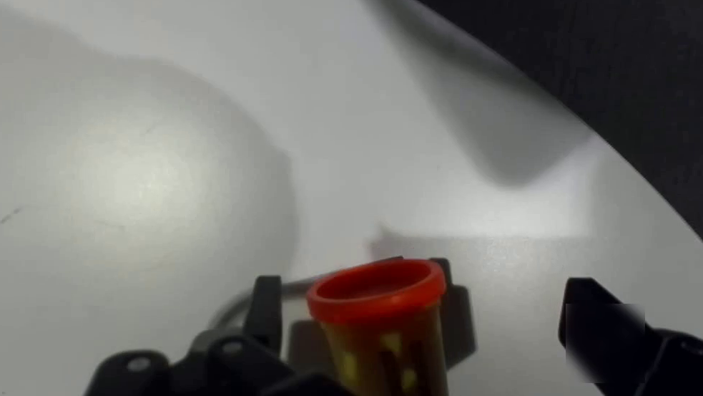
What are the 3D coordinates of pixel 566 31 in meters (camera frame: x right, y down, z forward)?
(0.461, -0.356, 1.174)

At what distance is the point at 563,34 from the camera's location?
1.173 m

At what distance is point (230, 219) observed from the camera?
218mm

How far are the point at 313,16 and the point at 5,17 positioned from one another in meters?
0.128

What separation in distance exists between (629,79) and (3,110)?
4.066 ft

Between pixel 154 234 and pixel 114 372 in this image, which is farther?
pixel 154 234

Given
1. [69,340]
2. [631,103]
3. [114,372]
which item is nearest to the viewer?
[114,372]

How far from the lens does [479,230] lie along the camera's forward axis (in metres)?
0.225

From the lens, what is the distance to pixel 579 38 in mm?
1176

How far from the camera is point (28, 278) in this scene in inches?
8.30

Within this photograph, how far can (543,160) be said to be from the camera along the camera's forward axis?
0.228 m

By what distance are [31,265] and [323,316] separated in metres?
0.129

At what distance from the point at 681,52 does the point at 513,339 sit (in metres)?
1.222

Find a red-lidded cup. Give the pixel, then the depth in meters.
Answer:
(383, 339), 0.176 meters

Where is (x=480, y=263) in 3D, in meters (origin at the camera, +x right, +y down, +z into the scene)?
(0.055, 0.028, 0.224)

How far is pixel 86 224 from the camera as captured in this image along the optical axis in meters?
0.214

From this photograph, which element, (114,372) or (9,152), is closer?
(114,372)

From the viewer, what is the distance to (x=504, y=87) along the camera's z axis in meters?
0.228
